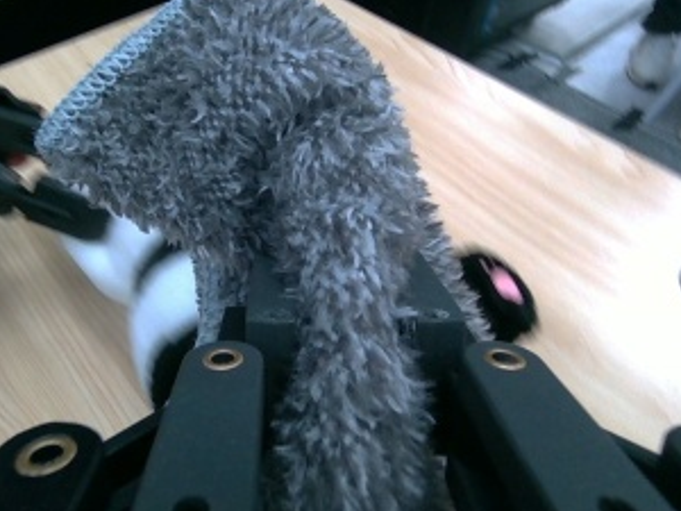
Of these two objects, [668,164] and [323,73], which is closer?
[323,73]

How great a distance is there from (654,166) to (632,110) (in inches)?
50.71

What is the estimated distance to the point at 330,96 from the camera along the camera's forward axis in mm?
94

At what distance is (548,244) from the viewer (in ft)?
1.135

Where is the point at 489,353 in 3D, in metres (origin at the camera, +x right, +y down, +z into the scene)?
(0.022, 0.015, 0.076)

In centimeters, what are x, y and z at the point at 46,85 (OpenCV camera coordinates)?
(-26.8, -15.6, 42.3)

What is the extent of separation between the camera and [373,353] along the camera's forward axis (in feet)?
0.245

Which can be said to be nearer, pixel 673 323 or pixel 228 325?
pixel 228 325

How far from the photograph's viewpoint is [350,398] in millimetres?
72

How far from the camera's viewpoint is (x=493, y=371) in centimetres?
7.1

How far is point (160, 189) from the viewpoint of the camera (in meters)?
0.101

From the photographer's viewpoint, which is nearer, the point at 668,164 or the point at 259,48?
the point at 259,48

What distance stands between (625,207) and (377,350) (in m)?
0.359

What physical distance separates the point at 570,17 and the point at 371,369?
2125 millimetres

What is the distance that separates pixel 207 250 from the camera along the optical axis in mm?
106

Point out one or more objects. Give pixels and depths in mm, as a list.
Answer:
- grey cloth [268,160]: 96 mm

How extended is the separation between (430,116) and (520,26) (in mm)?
1613

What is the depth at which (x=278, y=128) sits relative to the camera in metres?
0.095
